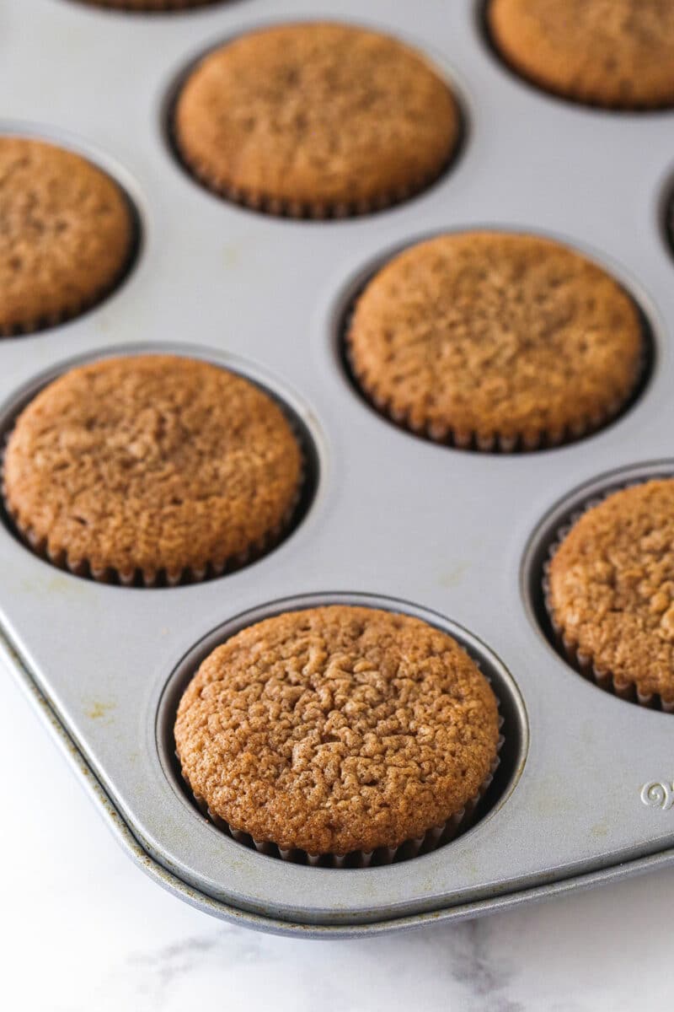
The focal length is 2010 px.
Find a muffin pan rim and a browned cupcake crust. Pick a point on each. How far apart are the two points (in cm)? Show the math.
Muffin pan rim: pixel (364, 600), depth ≈ 42.5 cm
Browned cupcake crust: pixel (339, 729), depth ≈ 39.4 cm
Offset across the image ≈ 2.4 cm
Depth offset = 42.5 - 39.4 = 3.1 cm
Straight-line distance = sqrt(offset across the image^2 + depth offset^2) = sqrt(2.4^2 + 3.1^2) = 3.9 cm
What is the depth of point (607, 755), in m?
0.398
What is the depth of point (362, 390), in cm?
47.1
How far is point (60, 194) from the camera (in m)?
0.500
